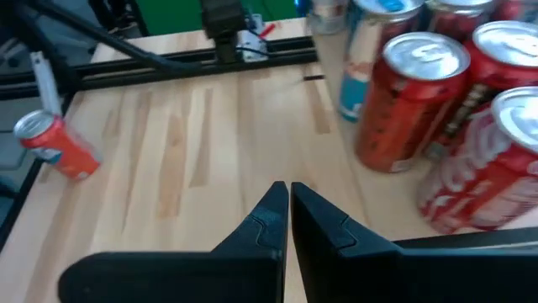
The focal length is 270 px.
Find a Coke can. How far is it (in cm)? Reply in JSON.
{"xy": [421, 66], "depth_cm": 18.9}
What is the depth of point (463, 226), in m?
0.21
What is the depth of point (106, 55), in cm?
69.1
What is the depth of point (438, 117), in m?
0.21
